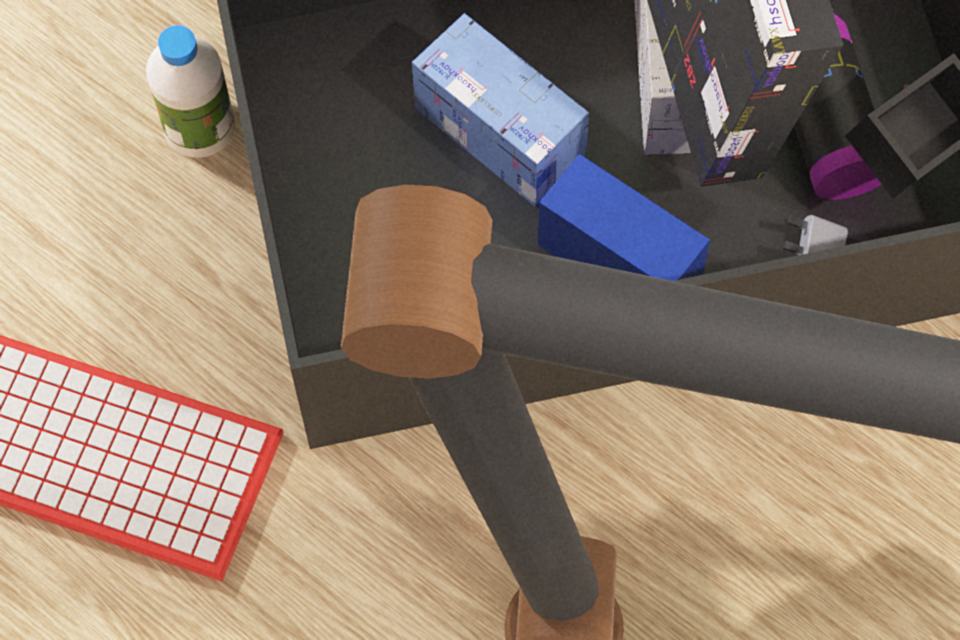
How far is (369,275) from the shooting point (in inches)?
41.21

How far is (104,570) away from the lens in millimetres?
1689

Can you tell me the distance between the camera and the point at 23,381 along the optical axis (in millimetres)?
1734

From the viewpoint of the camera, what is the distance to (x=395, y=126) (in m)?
1.838

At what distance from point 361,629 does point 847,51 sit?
0.618m

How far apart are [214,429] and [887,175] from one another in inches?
22.17

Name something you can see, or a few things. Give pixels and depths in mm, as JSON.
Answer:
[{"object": "bottle", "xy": [190, 93], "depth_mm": 1739}, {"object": "plug", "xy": [816, 235], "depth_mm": 1763}]

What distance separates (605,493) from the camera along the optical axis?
1.710m

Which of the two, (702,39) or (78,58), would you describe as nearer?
(702,39)

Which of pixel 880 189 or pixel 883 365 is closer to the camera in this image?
pixel 883 365

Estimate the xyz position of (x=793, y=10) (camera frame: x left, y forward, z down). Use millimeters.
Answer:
(-221, 1529, -218)

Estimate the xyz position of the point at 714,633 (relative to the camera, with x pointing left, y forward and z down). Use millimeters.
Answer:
(-180, 1665, 240)

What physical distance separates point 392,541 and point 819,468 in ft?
1.120

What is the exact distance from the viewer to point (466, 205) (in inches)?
41.82

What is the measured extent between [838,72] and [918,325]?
0.711ft

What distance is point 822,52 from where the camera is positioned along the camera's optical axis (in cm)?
152.8

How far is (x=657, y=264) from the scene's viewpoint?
5.566ft

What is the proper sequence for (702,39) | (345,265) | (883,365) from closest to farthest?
(883,365) → (702,39) → (345,265)
